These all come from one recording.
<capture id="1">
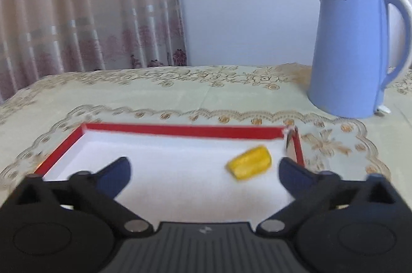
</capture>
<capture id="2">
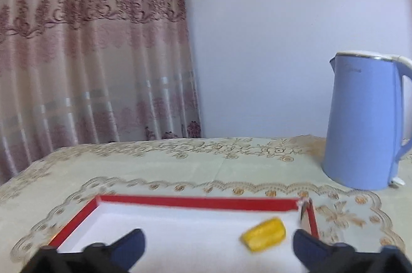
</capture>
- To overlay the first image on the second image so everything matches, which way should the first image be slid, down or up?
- Down
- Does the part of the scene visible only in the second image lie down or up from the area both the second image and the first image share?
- Up
